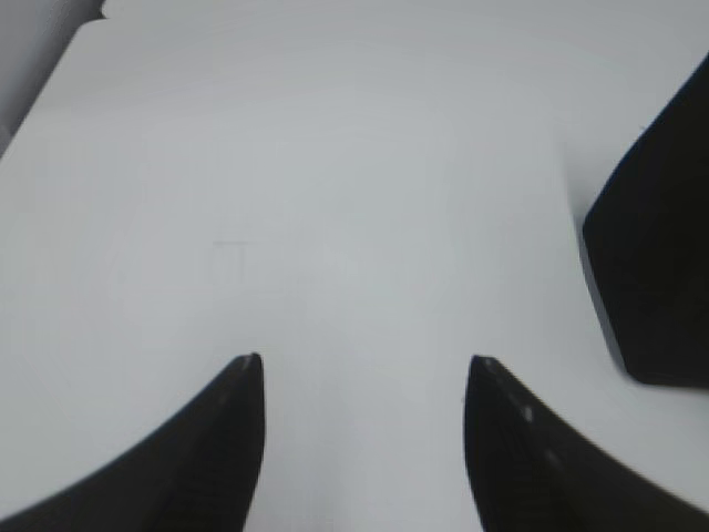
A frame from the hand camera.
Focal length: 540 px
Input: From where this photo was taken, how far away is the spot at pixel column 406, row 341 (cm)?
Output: 28.7 cm
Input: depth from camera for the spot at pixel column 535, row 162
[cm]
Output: 36.9 cm
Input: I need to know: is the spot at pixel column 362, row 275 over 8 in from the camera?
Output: yes
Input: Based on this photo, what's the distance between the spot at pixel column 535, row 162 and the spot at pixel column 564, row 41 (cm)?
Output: 15.5 cm
